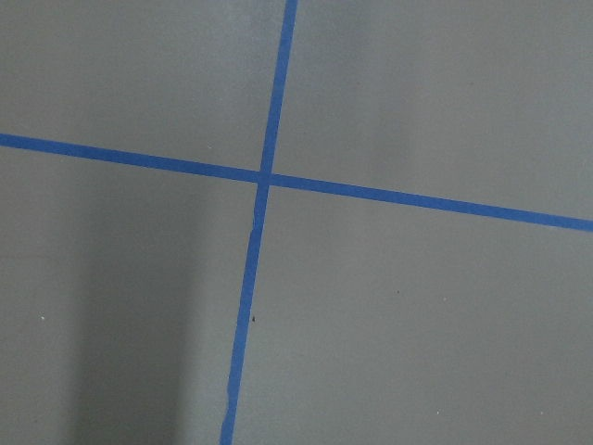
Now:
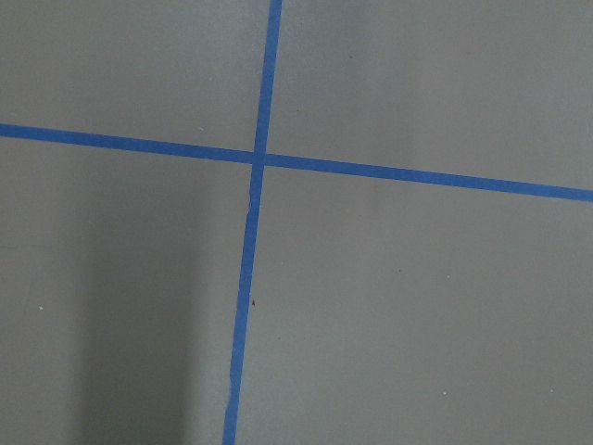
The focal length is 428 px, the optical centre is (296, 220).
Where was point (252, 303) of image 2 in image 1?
[252, 319]
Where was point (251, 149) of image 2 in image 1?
[257, 169]
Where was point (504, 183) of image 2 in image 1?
[501, 210]
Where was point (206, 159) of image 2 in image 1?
[212, 177]
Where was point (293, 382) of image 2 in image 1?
[289, 398]
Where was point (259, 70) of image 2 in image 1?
[268, 93]
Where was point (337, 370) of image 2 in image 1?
[333, 388]
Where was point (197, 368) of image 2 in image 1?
[196, 382]
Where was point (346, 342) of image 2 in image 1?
[342, 361]
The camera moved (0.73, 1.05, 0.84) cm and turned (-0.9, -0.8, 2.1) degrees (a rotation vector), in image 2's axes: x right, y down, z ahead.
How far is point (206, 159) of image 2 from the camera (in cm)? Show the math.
Same point in image 1: (212, 177)
Lens distortion: small
Corrected for the turn = (212, 177) rotated by (0.9, 0.8, -2.1) degrees = (216, 173)
Disparity in y = 173 − 159 = 14 px
Pixels from centre = 173 − 220 = -47 px
Depth = (focal length × move down − pixels from centre × move ahead) / disparity = (428 × 1.05 − (-47) × 0.84) / 14 = (449.4 − (-39.48)) / 14 = 488.88 / 14 = 34.9 cm
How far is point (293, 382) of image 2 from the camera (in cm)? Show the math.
Same point in image 1: (289, 398)
Lens distortion: small
Corrected for the turn = (289, 398) rotated by (0.9, 0.8, -2.1) degrees = (301, 390)
Disparity in x = 301 − 293 = 8 px, too small to triangulate
Estimated depth ≈ 35.9 cm
